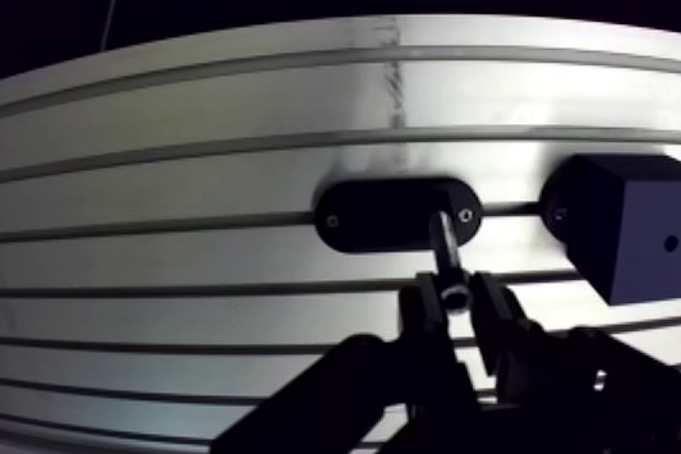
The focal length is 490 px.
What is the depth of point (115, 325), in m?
0.345
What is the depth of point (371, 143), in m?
0.296
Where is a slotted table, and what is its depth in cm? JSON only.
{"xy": [187, 154], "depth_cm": 30.4}
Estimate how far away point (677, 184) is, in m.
0.229
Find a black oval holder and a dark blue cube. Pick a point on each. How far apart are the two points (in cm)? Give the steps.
Black oval holder: pixel (391, 214), depth: about 29.5 cm
Dark blue cube: pixel (640, 224), depth: about 23.7 cm
Gap in the image plane: about 13.5 cm
Depth gap = 29.5 - 23.7 = 5.8 cm
Straight-line distance = sqrt(gap in the image plane^2 + depth gap^2) = sqrt(13.5^2 + 5.8^2) = 14.7 cm
